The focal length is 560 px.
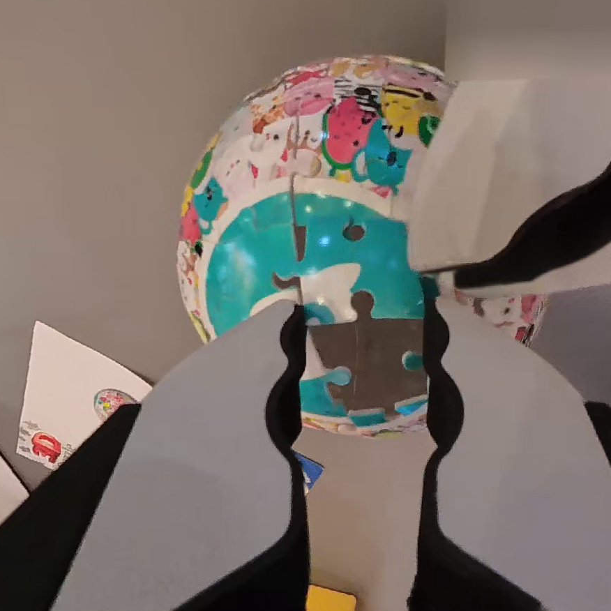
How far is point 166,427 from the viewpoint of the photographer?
0.090 m

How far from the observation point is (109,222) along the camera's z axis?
1.048ft

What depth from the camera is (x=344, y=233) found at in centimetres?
13.8

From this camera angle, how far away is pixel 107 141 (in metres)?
0.294

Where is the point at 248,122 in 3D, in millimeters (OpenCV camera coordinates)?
(-14, -51, 165)

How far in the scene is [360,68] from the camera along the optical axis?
162mm

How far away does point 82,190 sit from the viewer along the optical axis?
0.314m

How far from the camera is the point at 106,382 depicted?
15.29 inches

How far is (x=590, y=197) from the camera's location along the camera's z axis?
4.08 inches

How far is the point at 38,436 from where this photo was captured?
0.444m
